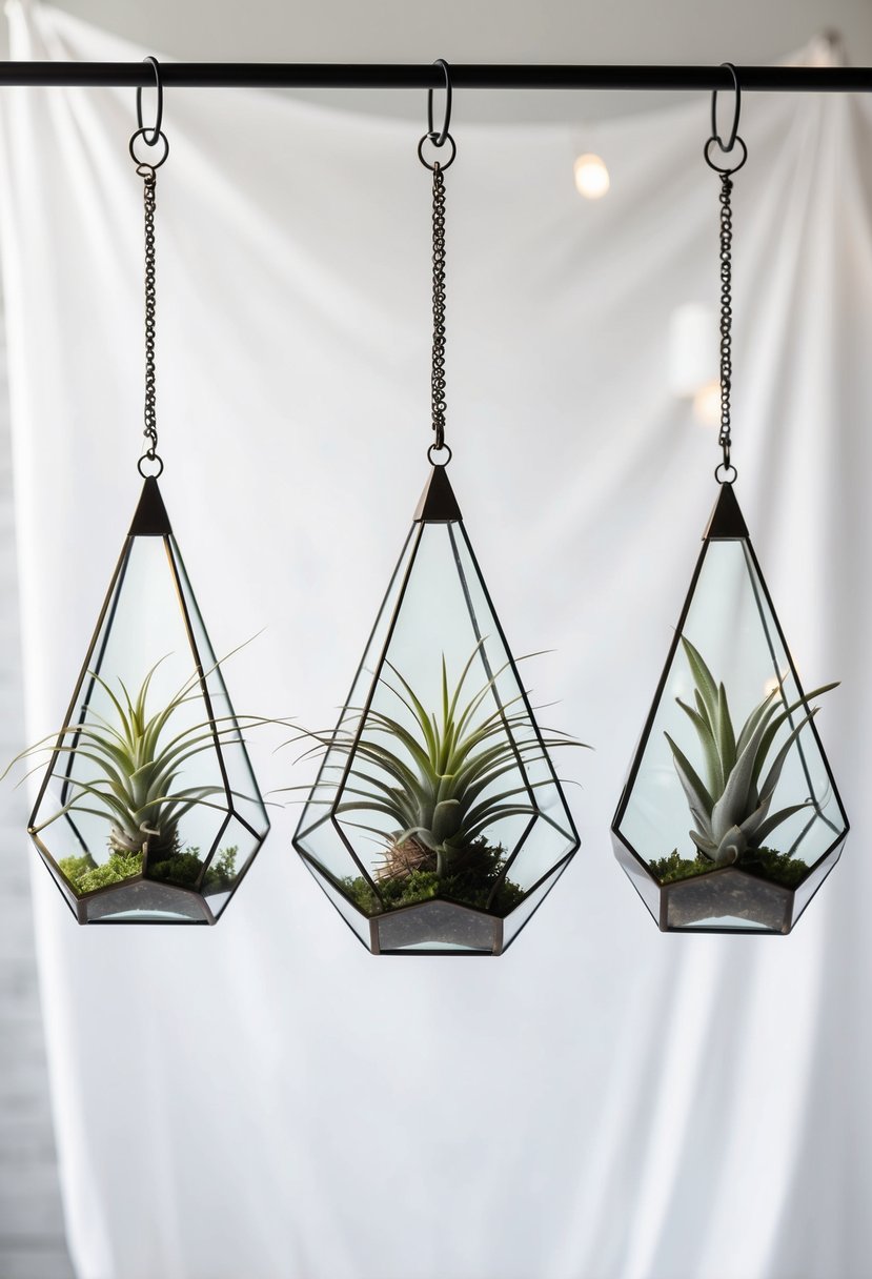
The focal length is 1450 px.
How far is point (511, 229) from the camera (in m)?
1.013
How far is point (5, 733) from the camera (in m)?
1.045
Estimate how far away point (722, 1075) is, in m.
1.028
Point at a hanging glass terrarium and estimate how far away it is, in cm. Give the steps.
Pixel: (434, 744)
Opposite edges: (434, 948), (441, 136)
Size in pixels = sqrt((441 - 434)**2 + (948 - 136)**2) = 812 px
True size ~ 40.7 cm
Distance = focal length * true size / size in pixels = 1450 * 40.7 / 812 = 72.7 cm
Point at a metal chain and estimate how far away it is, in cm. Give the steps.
Pixel: (151, 313)
Opposite edges: (148, 165), (151, 460)
Size in pixels = sqrt((151 - 148)**2 + (460 - 165)**2) = 295 px
True size ~ 15.7 cm
Distance = focal length * true size / size in pixels = 1450 * 15.7 / 295 = 77.2 cm
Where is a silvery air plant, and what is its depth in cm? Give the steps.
Pixel: (437, 788)
Opposite edges: (413, 900), (482, 640)
Size in pixels = sqrt((482 - 413)**2 + (900 - 640)**2) = 269 px
True size ~ 13.5 cm
Distance = focal length * true size / size in pixels = 1450 * 13.5 / 269 = 72.8 cm
